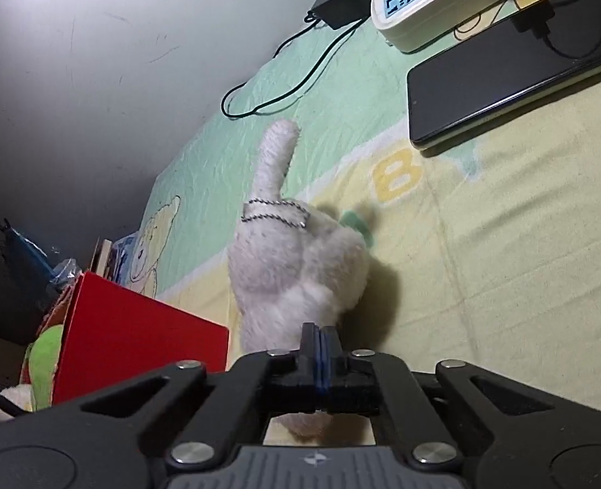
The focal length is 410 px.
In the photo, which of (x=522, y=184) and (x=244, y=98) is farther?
(x=244, y=98)

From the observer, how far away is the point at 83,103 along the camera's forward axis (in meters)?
0.610

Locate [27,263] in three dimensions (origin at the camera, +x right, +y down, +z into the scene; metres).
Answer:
(-0.734, 0.057, 0.934)

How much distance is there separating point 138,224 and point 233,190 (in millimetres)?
537

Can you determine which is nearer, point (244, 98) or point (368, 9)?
point (368, 9)

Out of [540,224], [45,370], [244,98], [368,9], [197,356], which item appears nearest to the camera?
[540,224]

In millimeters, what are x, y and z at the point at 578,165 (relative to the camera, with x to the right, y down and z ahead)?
(127, -35, 156)

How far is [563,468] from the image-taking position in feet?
0.150

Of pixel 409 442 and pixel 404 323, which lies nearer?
pixel 409 442

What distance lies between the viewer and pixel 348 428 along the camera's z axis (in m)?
0.182

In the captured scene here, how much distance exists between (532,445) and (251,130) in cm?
46.5

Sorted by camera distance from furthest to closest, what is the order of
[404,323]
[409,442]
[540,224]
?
[404,323] → [540,224] → [409,442]

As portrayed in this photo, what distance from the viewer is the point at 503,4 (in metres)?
0.230

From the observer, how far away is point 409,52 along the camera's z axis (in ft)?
0.965

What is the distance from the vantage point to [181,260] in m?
0.479

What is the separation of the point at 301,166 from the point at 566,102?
0.737 ft

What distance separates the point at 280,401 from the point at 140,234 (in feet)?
2.133

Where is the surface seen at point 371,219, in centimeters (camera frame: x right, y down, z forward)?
(4.4, -1.5, 25.4)

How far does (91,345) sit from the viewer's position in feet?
0.803

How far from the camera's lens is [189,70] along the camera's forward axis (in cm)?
56.5

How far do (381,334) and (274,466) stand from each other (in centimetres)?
16.4

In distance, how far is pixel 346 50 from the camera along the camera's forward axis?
0.378 meters

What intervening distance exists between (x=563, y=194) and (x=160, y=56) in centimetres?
56.6
